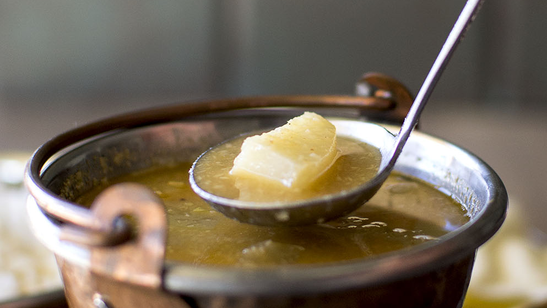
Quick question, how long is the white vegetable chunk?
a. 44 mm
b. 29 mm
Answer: b. 29 mm
